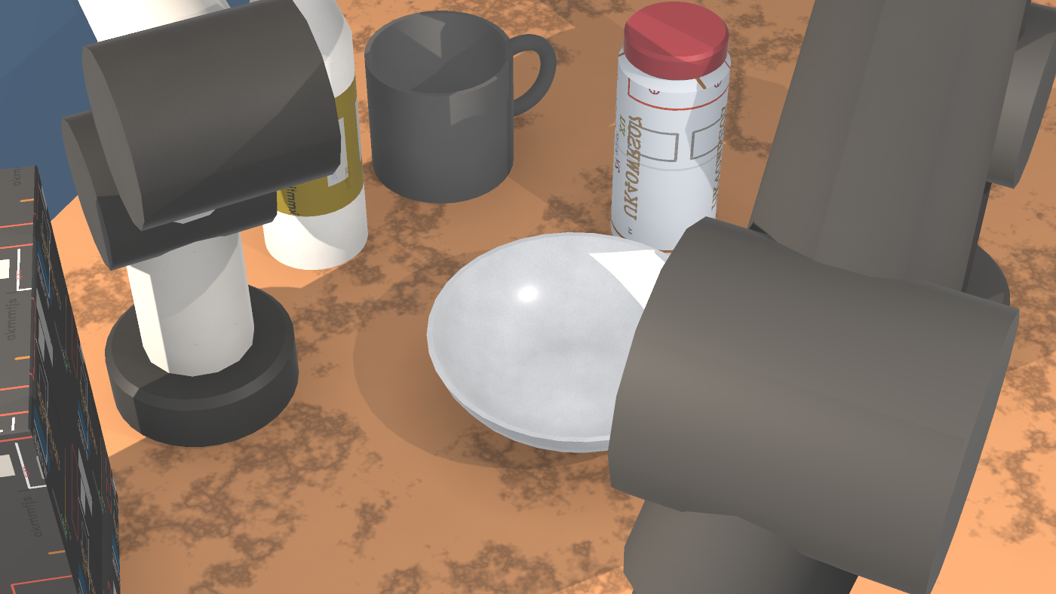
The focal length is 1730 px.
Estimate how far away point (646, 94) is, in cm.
91.0
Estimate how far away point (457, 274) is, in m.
0.92
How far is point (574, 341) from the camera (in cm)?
94.0
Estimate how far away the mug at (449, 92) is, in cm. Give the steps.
Actual size ≈ 11.7 cm
Edges: (415, 200), (474, 15)
Size in the image = sqrt((474 - 415)^2 + (200 - 15)^2) = 194 px
Depth = focal length * actual size / size in the image = 1730 * 11.7 / 194 = 104.3 cm
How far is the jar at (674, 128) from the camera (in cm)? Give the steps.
Actual size ≈ 5.9 cm
Edges: (615, 123), (723, 133)
Size in the image = sqrt((723 - 615)^2 + (133 - 123)^2) = 108 px
Depth = focal length * actual size / size in the image = 1730 * 5.9 / 108 = 94.5 cm
